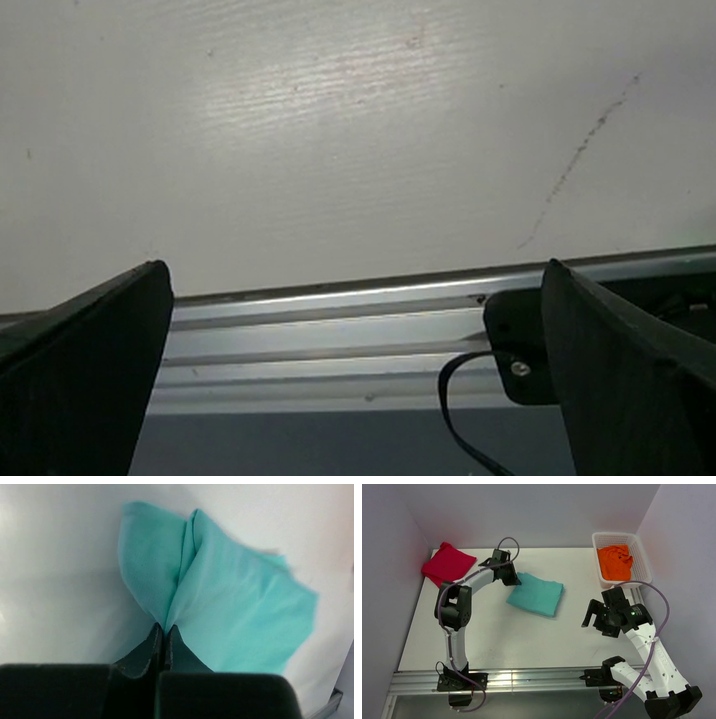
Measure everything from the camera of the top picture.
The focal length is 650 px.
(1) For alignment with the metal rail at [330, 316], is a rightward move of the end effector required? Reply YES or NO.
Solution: NO
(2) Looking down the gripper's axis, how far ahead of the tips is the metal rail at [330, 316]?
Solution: About 105 millimetres along the axis.
